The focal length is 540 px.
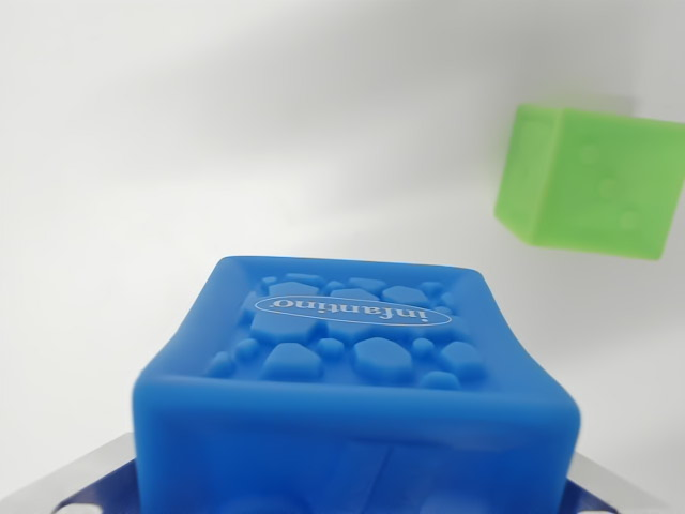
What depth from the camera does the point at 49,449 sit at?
30.9cm

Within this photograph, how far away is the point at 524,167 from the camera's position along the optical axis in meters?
0.230

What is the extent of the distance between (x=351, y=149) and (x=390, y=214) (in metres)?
0.037

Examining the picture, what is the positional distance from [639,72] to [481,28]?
0.246 ft

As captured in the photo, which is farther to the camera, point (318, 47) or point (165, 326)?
point (165, 326)

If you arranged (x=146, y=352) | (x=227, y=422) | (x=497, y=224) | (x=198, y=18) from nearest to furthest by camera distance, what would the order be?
(x=227, y=422) → (x=198, y=18) → (x=497, y=224) → (x=146, y=352)

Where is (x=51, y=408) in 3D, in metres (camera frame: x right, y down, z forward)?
(-0.165, 0.083, 0.301)

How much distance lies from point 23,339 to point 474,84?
0.264 m

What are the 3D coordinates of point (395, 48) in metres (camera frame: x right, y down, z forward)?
(0.020, -0.094, 0.244)

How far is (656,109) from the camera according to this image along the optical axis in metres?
0.251

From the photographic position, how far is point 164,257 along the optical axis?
0.275 metres

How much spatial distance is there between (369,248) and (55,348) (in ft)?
0.576

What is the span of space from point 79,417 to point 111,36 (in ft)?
0.658

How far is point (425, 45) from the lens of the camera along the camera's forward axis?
24.4cm

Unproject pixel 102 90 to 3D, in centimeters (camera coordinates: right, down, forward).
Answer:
(-11.5, -7.7, 25.1)

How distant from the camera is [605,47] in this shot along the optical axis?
24.4cm

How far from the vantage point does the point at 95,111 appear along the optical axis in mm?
254

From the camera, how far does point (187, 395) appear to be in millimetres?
69

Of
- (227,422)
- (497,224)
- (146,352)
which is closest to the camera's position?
(227,422)

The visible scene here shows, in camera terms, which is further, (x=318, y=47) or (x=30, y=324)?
(x=30, y=324)

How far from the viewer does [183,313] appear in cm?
28.3

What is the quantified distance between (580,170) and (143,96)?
0.633ft

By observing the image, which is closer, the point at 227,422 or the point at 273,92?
the point at 227,422
